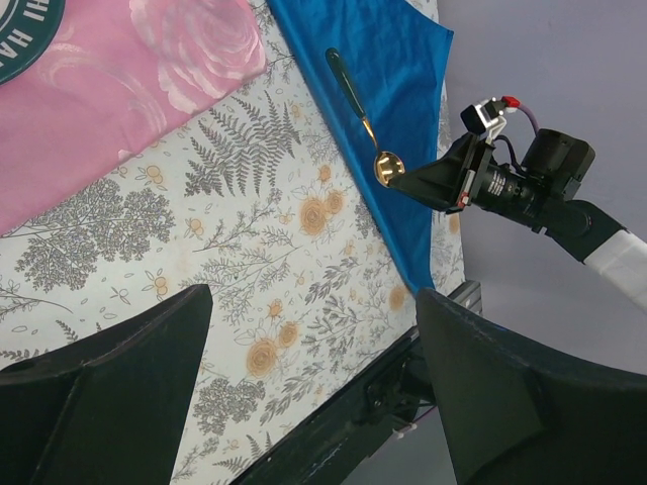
- How far off is point (48,222) from whoever took this picture? Use a full sentence.
- Point (48,222) appears at a camera distance of 286 millimeters.
- depth of point (334,265)
Use a full sentence.
- Seen from the camera, point (334,265) lies at a depth of 507 millimeters.
- Could you work out the distance between point (298,106) and point (143,394)? Use a full sentence.
- The direct distance between point (298,106) and point (143,394) works out to 406 millimeters.
- which is deeper point (88,189) or point (143,394)
Use a full sentence.
- Of point (88,189) and point (143,394), the camera is farther from point (88,189).
- quick check: point (328,206) or point (547,53) closer to cam? Use a full sentence.
- Weighing point (328,206) against point (547,53) for camera distance, the nearer is point (328,206).
- Based on this photo, what's the distance between point (334,265) and point (328,206)? Use a full sentence.
- In the real scene, point (334,265) and point (328,206) are separated by 75 millimeters, point to point.
